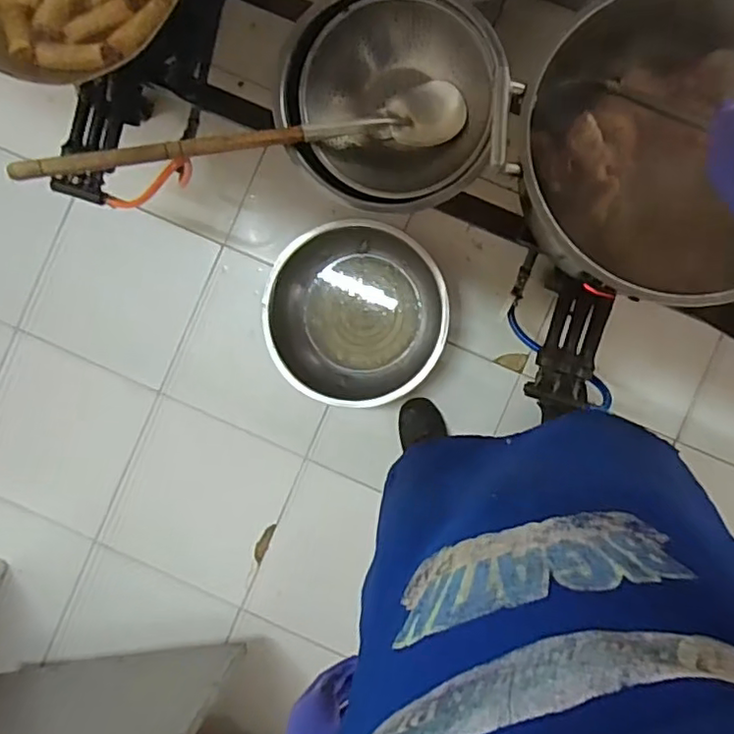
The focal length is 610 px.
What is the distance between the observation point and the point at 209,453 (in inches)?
60.43

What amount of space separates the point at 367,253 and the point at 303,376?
1.040 ft

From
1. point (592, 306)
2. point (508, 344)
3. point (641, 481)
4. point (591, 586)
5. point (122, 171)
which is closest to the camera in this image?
point (591, 586)

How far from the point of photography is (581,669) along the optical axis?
28.8cm

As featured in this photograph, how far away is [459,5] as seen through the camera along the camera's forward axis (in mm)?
970

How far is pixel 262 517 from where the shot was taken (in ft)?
4.98

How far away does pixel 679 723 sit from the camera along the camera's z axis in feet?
0.75

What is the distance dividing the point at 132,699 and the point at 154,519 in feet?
1.15

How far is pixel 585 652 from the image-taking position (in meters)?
0.30

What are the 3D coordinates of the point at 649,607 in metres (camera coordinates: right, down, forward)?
(0.156, 0.130, 0.333)

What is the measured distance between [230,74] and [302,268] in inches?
19.24

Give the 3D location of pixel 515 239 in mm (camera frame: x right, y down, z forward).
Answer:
(273, -236, 1067)

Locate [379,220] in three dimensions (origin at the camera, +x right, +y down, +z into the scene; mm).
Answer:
(34, -337, 1360)

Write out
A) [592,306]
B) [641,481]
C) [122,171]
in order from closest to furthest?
[641,481], [592,306], [122,171]

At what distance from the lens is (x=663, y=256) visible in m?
0.88

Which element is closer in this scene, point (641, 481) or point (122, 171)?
point (641, 481)

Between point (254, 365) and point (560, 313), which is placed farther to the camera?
point (254, 365)

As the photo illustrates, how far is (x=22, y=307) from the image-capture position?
5.112ft

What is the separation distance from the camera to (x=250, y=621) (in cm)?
152.1

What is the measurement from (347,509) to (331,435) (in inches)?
6.77

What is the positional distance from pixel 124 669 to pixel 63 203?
41.04 inches

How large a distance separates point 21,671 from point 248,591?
1.581ft
